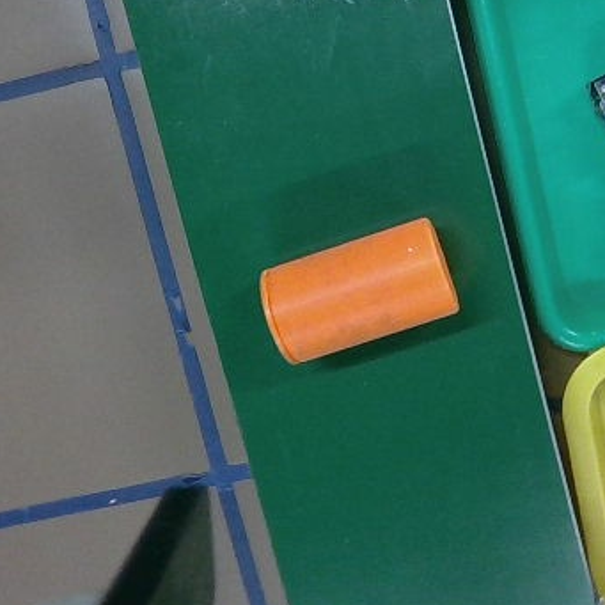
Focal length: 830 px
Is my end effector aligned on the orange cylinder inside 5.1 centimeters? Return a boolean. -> True
